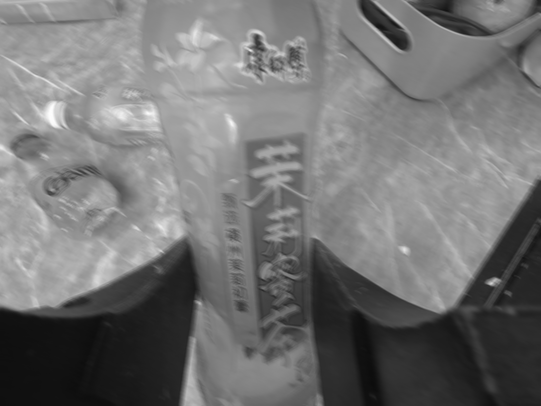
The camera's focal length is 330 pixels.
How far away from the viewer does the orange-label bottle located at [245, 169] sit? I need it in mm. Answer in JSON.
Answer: {"estimate_mm": 95}
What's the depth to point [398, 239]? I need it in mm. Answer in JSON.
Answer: {"estimate_mm": 360}
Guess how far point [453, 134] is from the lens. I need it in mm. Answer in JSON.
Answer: {"estimate_mm": 401}
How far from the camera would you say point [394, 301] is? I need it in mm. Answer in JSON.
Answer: {"estimate_mm": 79}
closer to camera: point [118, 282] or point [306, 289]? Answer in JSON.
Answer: {"estimate": "point [118, 282]"}
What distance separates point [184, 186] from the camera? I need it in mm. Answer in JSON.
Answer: {"estimate_mm": 105}
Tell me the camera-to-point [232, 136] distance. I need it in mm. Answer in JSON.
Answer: {"estimate_mm": 91}
